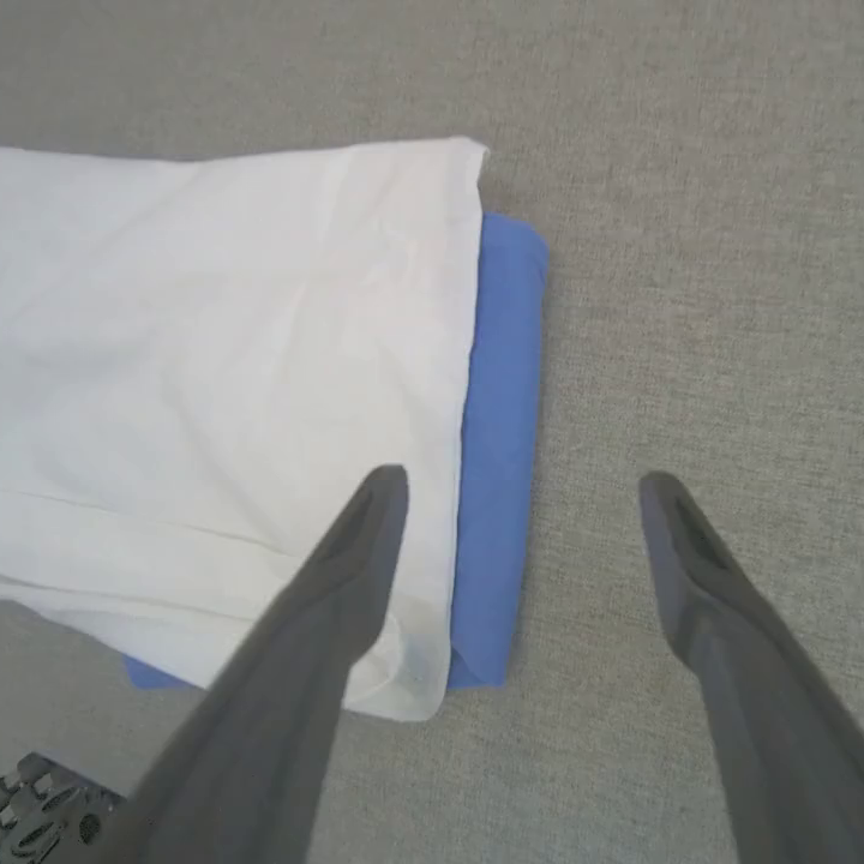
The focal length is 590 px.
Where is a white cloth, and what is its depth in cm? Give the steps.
Position in the image: (157, 337)
Opposite edges: (125, 652), (161, 162)
Apparent size = √((161 - 125)² + (652 - 162)²) = 491 px
Actual size ≈ 18.9 cm
Distance from the camera = focal length · actual size / apparent size = 590 · 18.9 / 491 = 22.7 cm
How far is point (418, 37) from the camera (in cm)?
24.6
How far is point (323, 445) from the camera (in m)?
0.193
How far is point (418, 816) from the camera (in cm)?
19.1
